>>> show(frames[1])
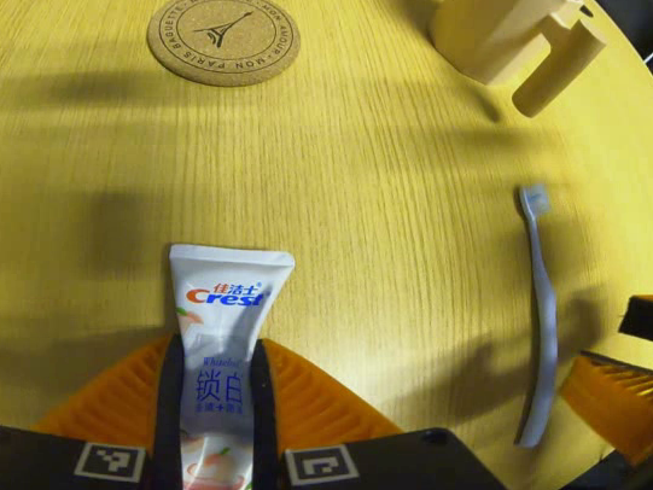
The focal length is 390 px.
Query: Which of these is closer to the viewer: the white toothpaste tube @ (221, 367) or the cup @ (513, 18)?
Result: white toothpaste tube
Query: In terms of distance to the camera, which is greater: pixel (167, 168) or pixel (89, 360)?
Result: pixel (167, 168)
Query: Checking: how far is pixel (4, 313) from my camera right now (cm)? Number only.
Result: 11.8
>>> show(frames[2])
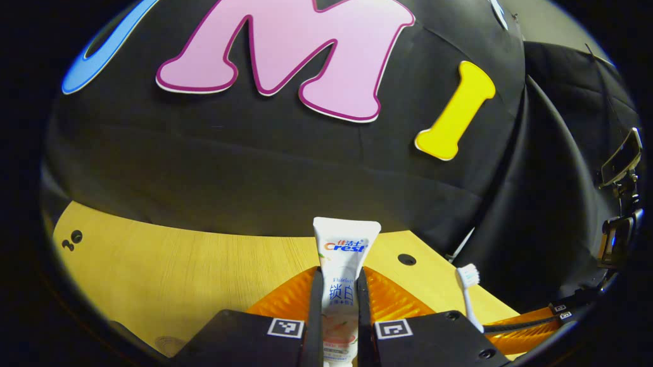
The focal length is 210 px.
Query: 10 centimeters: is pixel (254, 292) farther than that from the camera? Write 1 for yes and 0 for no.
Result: 1
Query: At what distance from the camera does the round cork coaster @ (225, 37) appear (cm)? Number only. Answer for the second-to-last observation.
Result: 18.5
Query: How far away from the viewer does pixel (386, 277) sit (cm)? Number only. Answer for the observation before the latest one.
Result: 18.0
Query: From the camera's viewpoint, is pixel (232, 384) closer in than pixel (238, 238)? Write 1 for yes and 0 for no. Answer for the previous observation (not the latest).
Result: 1
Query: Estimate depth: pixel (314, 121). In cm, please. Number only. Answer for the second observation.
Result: 31.0
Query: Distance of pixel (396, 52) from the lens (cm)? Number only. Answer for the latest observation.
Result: 27.5
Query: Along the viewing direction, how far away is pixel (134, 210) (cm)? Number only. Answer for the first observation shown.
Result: 14.9
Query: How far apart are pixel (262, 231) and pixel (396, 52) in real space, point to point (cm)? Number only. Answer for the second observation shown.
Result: 48.5
